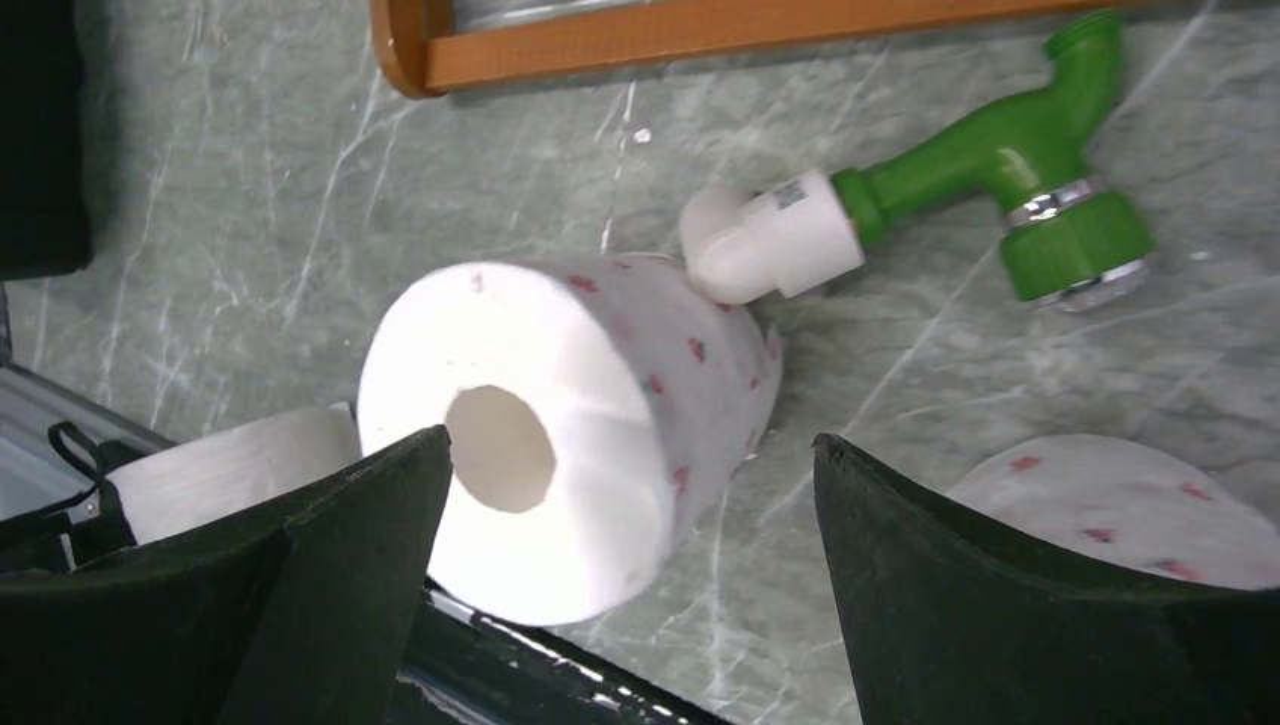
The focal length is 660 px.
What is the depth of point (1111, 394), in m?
0.23
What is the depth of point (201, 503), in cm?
30.0
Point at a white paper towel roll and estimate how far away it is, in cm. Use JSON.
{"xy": [593, 378], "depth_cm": 17.4}
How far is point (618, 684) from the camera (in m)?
0.34
